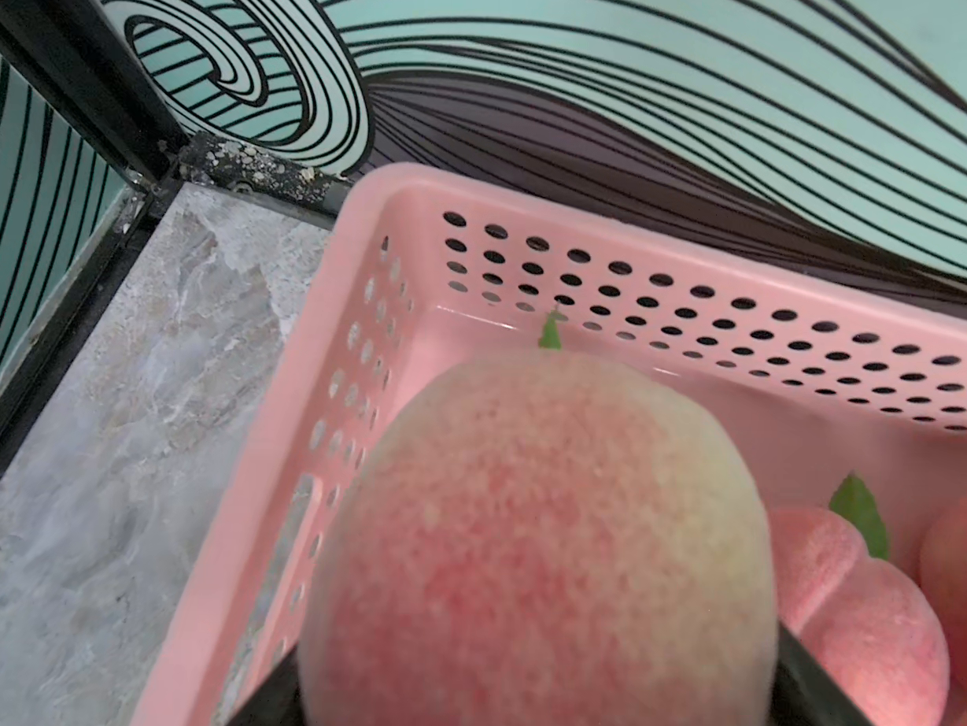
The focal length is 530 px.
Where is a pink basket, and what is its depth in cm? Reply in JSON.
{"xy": [842, 381], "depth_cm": 21.3}
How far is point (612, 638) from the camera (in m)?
0.059
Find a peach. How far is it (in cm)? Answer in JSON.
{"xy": [537, 640], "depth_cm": 5.9}
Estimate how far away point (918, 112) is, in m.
0.163
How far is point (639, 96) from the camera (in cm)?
18.7
